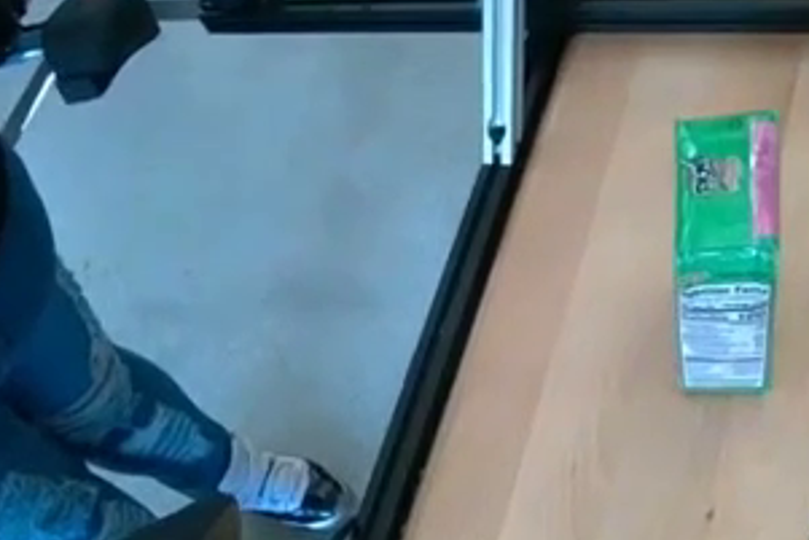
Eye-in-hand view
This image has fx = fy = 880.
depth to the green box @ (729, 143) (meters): 0.342
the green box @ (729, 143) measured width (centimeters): 3.7
